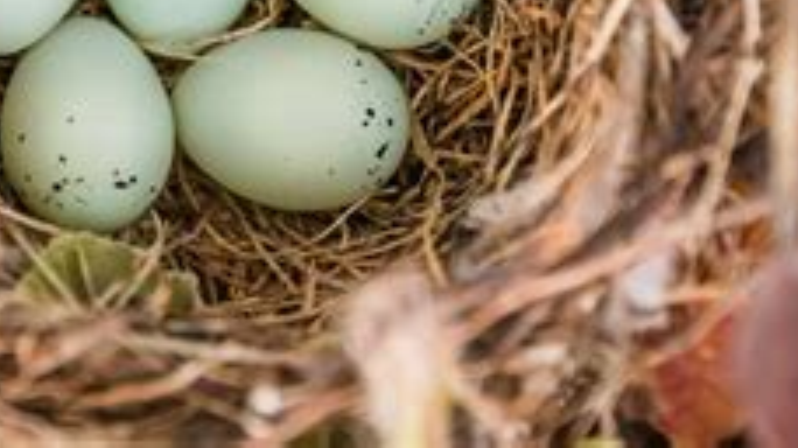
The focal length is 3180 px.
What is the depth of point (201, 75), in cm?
29.0
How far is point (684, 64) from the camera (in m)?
0.238
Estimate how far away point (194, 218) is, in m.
0.294
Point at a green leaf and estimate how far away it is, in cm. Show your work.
Pixel: (106, 278)
Edges: (29, 267), (197, 288)
Apparent size = √((197 − 29)² + (288 − 267)²) = 169 px
Real size ≈ 1.4 cm
Depth = focal length × real size ÷ apparent size = 3180 × 1.4 ÷ 169 = 26.3 cm
